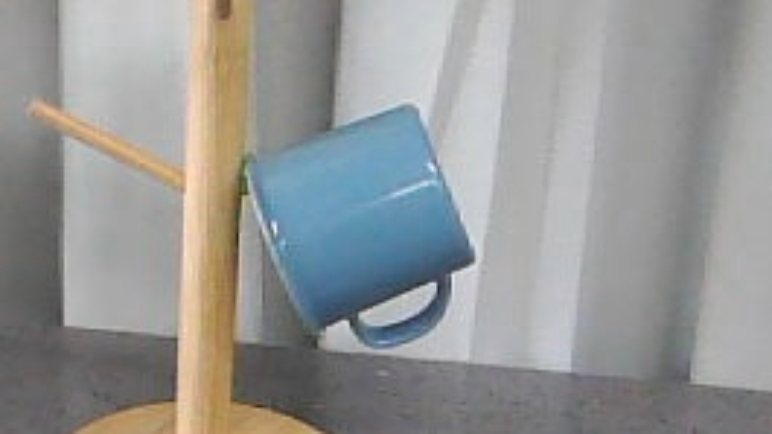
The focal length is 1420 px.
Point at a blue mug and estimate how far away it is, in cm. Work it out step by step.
Position in the image: (353, 208)
Endpoints: (277, 271), (453, 201)
Size in pixels = √((453 - 277)² + (271 - 201)²) = 189 px
Actual size ≈ 6.8 cm
Depth = focal length × actual size / size in pixels = 1420 × 6.8 / 189 = 51.1 cm
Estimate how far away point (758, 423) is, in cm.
66.3
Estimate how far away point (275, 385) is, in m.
0.675
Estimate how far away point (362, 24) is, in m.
0.656
